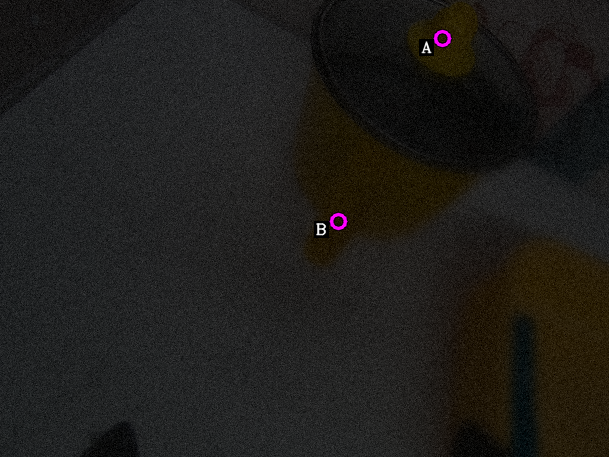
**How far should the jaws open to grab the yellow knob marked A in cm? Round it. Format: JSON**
{"value_cm": 4}

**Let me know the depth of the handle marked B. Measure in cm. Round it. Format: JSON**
{"value_cm": 22}

